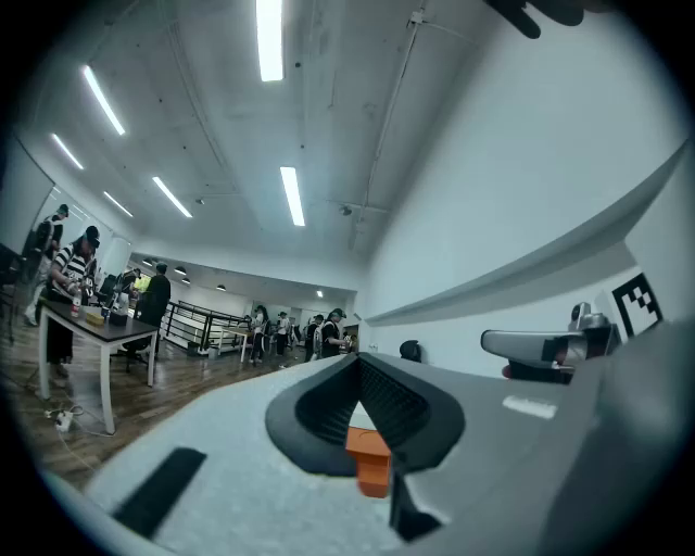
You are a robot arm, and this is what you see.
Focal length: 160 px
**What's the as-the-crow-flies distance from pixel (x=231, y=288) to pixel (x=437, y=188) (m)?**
I get 5.931 m.

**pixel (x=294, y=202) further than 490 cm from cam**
no

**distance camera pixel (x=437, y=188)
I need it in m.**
Pixel (x=437, y=188) sits about 1.205 m away.

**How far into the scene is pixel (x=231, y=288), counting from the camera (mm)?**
The depth is 4705 mm.

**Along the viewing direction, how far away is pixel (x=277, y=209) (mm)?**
Depth: 3055 mm.

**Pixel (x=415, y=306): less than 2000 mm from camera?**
yes

